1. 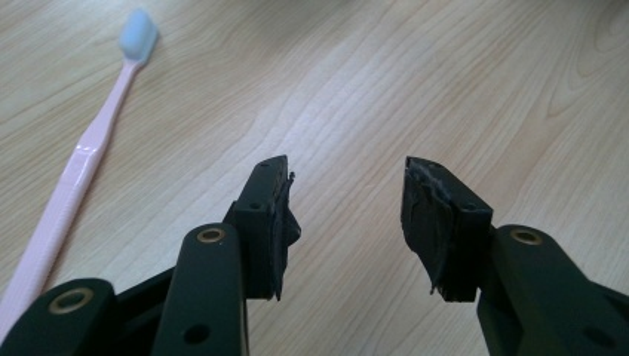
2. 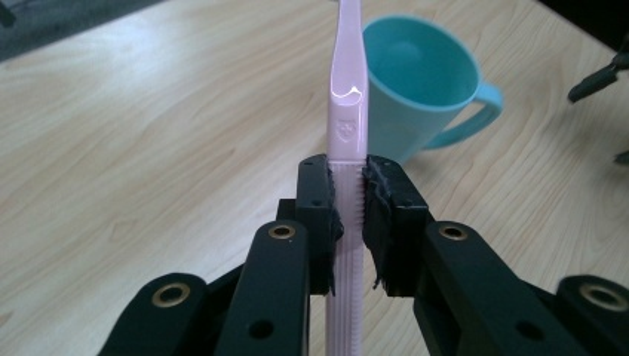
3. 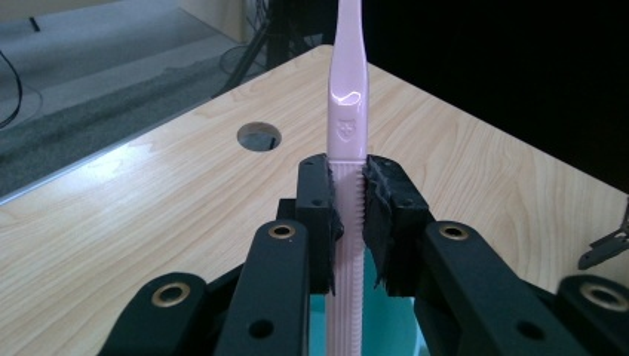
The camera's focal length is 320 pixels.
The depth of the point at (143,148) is 0.327 metres.
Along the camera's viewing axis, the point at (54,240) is 0.248 metres out.
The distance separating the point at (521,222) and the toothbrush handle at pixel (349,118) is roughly 0.341 metres.
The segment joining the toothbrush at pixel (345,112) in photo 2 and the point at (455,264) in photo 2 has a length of 0.047 metres.
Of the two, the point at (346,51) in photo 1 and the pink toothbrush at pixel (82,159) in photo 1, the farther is the point at (346,51) in photo 1.
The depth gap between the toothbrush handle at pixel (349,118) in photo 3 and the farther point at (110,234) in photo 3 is 0.172 metres.
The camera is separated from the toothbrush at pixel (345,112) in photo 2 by 0.087 metres.
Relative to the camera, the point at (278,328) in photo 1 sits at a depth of 0.152 metres.
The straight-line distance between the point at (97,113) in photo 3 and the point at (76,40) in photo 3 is 0.575 metres.
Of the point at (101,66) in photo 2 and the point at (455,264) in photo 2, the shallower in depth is the point at (455,264) in photo 2.
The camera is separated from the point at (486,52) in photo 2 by 0.403 metres.
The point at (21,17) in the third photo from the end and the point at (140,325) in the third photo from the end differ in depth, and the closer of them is the point at (140,325) in the third photo from the end.
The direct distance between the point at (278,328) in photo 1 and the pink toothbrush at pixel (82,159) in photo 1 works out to 0.126 metres.
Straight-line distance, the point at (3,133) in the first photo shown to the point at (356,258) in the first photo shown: 0.189 metres.
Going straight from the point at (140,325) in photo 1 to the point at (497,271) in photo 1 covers 0.073 metres.
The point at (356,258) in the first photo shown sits 0.167 metres from the camera.
